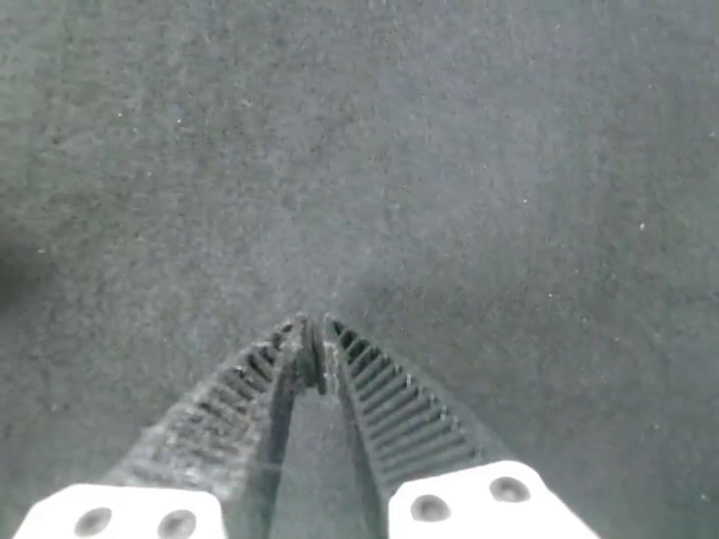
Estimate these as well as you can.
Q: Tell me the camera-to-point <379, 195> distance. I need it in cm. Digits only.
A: 15.2
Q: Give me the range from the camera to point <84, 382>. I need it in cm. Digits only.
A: 14.4
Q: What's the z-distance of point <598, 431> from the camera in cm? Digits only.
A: 14.8
